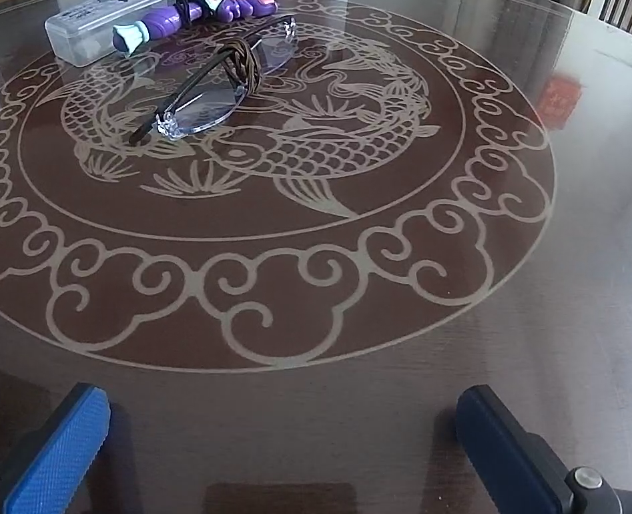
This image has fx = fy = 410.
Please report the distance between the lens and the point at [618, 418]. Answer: 11.4 centimeters
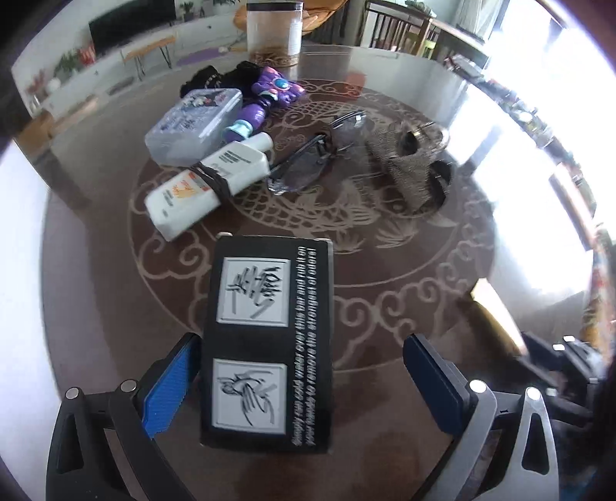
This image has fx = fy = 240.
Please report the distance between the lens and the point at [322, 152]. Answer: 18.6 centimeters
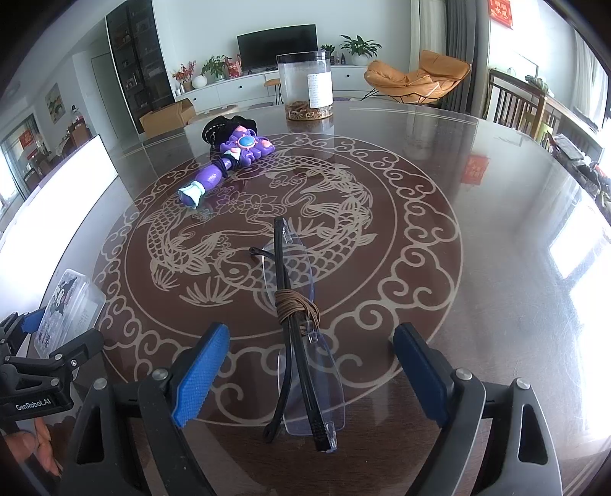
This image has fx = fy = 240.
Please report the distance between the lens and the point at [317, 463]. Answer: 8.3 centimeters
